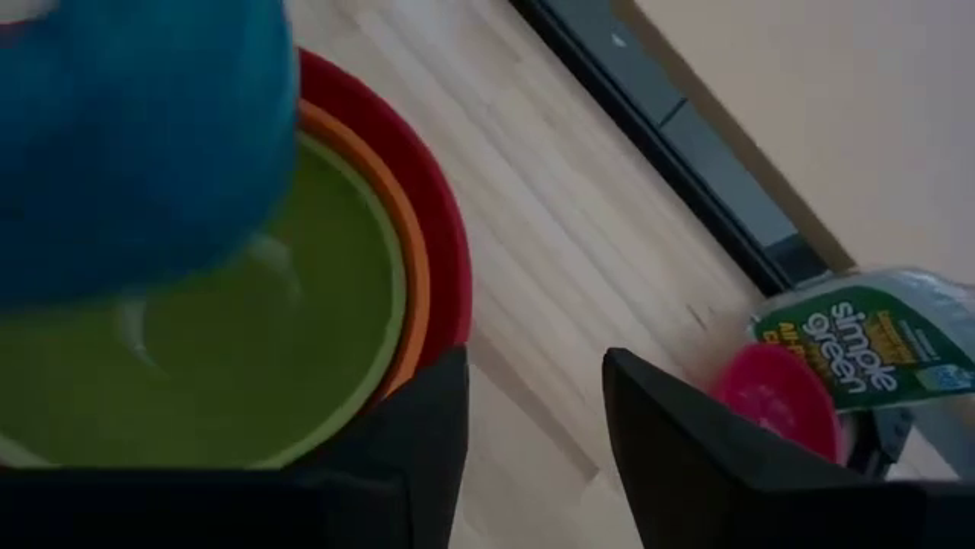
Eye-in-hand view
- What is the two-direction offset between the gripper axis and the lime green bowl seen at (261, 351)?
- Move the gripper 13.2 cm left and 7.2 cm down.
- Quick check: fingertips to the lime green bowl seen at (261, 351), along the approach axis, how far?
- About 13.3 cm, forward only.
